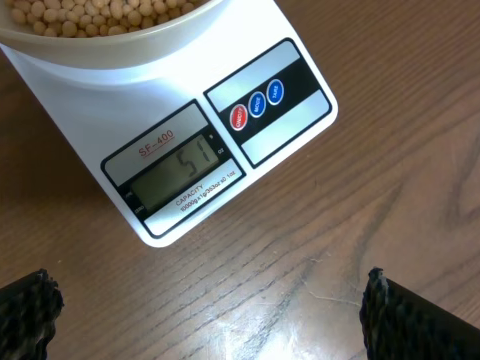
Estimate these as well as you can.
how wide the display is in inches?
Approx. 0.8 in
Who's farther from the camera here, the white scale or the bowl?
The white scale
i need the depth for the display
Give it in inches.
Approx. 7.6 in
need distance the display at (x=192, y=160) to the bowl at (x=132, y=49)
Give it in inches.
Approx. 3.3 in
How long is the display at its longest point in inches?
Approx. 2.0 in
